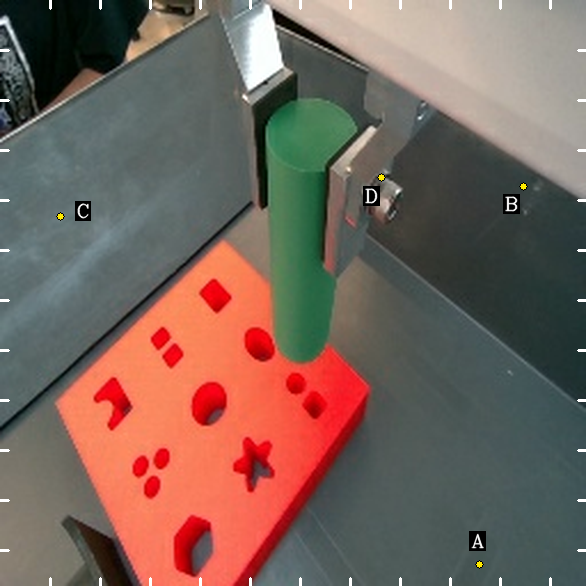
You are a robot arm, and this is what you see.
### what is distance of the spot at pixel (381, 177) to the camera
10.9 cm

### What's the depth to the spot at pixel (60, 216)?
43.8 cm

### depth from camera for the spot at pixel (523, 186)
32.3 cm

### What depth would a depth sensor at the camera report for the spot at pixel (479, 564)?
31.2 cm

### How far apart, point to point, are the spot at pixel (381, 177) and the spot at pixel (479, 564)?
32.2 cm

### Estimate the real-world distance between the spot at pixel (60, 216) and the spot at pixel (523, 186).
50.9 cm

